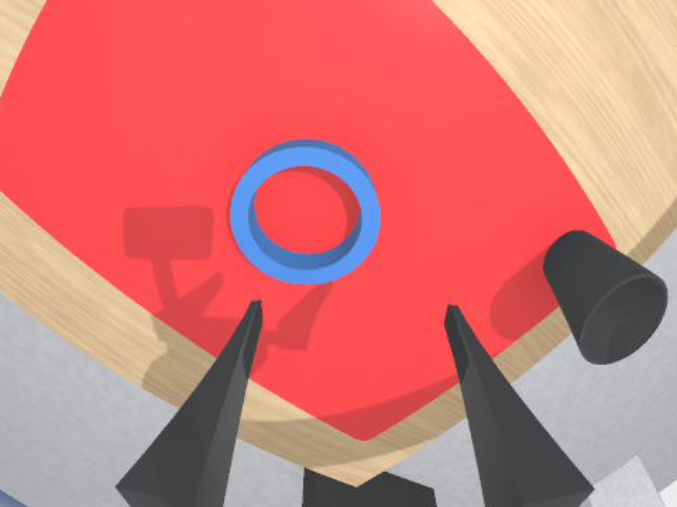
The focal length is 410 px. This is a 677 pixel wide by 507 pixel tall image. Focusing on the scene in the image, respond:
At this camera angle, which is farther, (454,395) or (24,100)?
(454,395)

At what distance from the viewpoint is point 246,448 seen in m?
1.873

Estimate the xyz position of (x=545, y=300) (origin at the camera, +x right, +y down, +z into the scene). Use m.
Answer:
(0.185, 0.042, 0.335)

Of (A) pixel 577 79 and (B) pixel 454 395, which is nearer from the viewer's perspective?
(A) pixel 577 79

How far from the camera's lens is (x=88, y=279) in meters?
0.320

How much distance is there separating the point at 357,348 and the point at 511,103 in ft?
0.777

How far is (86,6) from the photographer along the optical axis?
212 millimetres

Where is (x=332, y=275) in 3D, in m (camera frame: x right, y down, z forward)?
(-0.004, 0.015, 0.290)

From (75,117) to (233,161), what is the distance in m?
0.131

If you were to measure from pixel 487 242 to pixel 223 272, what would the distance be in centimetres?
20.9

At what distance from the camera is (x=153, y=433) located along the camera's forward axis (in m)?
1.838

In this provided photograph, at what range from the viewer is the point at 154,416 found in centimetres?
176.6

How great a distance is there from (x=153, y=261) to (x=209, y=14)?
0.194 meters

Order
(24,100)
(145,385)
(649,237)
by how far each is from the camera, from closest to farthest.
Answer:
(24,100) → (649,237) → (145,385)

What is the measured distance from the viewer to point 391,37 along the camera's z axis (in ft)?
0.770

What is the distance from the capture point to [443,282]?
1.060 feet

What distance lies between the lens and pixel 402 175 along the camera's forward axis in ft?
0.919
